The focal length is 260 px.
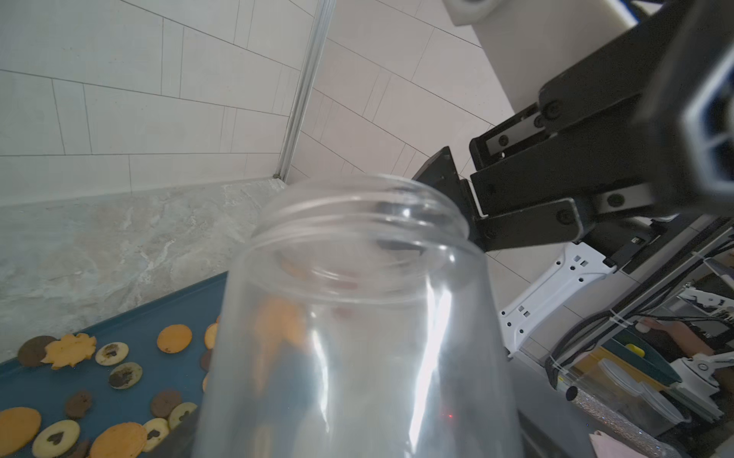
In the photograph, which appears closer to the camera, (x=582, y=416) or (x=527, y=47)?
(x=527, y=47)

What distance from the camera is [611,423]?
2.039 ft

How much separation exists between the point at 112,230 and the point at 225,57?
0.413m

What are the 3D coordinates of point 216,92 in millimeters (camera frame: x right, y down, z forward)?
(-330, -327, 605)

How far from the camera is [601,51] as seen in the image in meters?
0.094

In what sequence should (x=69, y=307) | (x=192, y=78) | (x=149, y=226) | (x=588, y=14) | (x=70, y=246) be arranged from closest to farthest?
(x=588, y=14) < (x=69, y=307) < (x=70, y=246) < (x=149, y=226) < (x=192, y=78)

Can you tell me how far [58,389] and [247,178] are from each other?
64.3 centimetres

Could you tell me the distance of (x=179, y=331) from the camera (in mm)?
371

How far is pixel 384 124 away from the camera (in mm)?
742

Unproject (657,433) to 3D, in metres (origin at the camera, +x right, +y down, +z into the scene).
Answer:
(0.744, 0.445, 0.630)

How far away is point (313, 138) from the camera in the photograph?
2.803 ft

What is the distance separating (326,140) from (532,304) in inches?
27.44

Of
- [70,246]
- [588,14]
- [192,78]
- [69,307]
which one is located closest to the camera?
[588,14]

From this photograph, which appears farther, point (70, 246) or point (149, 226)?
point (149, 226)

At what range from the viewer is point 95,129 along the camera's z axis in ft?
1.543

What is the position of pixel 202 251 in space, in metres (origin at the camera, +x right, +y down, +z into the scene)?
(-0.306, 0.022, 0.511)

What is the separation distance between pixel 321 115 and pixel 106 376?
2.487 feet

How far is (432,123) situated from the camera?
0.685m

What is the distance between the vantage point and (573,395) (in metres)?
0.638

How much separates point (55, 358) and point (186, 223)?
1.009 feet

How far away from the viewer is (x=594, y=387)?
0.675 m

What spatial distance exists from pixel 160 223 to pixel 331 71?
59.9cm

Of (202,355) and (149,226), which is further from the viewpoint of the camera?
(149,226)
